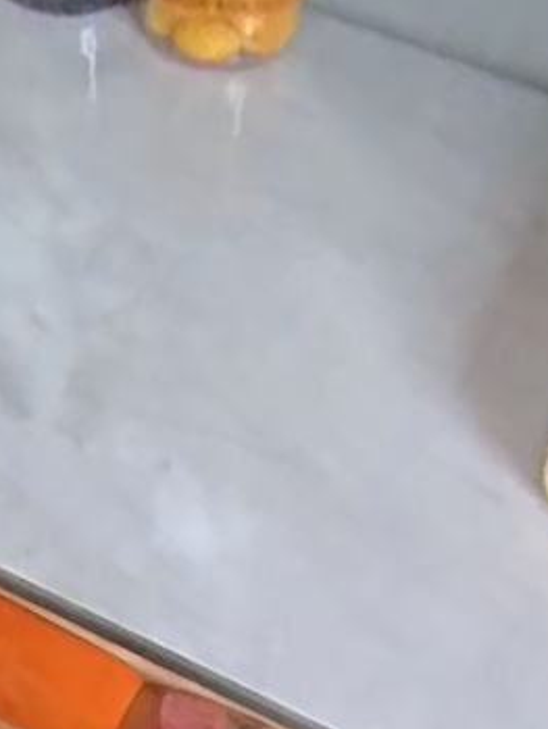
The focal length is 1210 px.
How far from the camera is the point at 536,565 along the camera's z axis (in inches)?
18.39

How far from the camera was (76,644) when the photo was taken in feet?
1.924

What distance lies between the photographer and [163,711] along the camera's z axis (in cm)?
57.2

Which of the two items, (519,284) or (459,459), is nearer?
(459,459)

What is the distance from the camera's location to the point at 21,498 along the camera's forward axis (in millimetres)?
453

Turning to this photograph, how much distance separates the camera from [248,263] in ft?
1.788

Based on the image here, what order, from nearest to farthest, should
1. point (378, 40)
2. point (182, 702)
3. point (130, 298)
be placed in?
point (130, 298), point (182, 702), point (378, 40)

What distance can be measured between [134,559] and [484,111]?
304mm

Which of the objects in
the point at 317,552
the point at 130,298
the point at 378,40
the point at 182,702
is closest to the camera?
the point at 317,552

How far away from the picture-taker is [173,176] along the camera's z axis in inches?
22.68

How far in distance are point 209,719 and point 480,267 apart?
0.804 ft

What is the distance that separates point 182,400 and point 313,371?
0.192 ft

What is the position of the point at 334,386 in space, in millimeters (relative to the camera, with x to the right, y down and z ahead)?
(25, 9, 508)

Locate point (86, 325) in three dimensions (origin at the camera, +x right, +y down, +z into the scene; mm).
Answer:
(-79, -16, 507)

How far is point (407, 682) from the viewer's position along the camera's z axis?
43.5 centimetres

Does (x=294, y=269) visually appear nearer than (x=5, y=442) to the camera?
No

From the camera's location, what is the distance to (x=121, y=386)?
490 mm

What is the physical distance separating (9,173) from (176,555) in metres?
0.206

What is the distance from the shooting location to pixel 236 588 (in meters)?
0.448

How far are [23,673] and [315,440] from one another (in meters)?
0.200

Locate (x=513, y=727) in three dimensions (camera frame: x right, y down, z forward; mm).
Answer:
(84, 128, 429)

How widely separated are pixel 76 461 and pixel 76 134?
0.619ft

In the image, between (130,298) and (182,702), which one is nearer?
(130,298)
